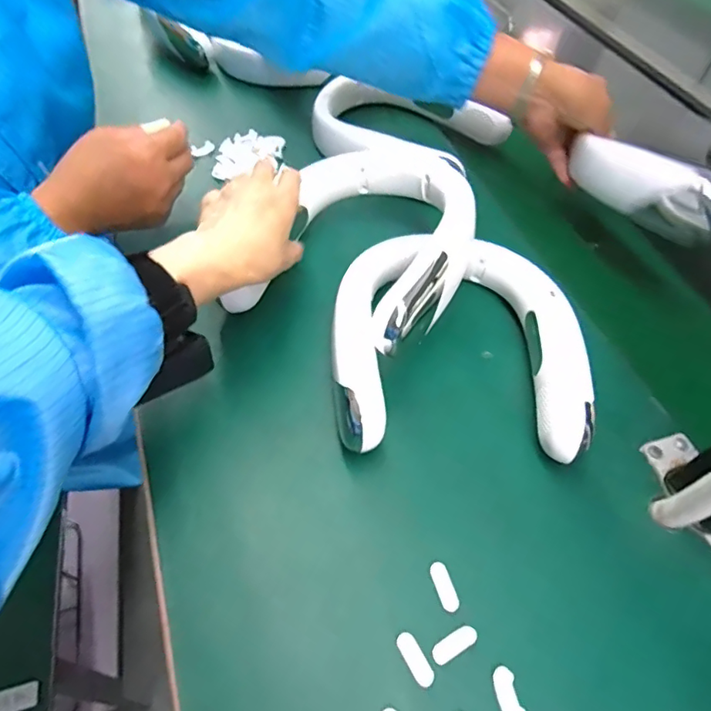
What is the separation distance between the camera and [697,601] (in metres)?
0.331

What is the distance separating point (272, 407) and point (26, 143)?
290 millimetres

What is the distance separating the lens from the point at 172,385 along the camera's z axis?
1.115 ft

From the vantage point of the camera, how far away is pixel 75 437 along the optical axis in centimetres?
25.4

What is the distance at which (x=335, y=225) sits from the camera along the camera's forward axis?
1.678ft

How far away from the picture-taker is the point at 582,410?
35.1 centimetres

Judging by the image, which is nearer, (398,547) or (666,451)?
(398,547)

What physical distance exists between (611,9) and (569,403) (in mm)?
1909

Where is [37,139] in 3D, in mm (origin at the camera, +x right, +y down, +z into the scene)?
(-258, -176, 424)

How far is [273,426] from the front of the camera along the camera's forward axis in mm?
383

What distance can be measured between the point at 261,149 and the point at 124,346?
383 millimetres

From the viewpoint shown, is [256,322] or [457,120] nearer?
[256,322]

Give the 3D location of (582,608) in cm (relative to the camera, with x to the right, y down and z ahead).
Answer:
(13.8, 15.4, 31.8)

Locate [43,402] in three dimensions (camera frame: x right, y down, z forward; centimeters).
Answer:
(-14.0, 2.1, 23.3)

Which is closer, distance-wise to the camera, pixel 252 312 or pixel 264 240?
pixel 264 240

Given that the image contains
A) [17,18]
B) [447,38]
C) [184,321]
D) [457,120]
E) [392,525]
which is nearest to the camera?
[184,321]

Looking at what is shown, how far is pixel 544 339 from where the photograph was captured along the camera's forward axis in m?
0.399

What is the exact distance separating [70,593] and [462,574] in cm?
81.3

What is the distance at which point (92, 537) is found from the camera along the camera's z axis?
0.912 metres

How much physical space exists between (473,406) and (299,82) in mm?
493

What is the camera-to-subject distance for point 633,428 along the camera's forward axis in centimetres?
39.2

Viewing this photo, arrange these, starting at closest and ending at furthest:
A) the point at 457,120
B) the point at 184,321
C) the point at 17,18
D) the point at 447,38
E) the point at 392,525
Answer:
the point at 184,321 < the point at 392,525 < the point at 17,18 < the point at 447,38 < the point at 457,120

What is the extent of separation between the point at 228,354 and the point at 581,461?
10.88 inches
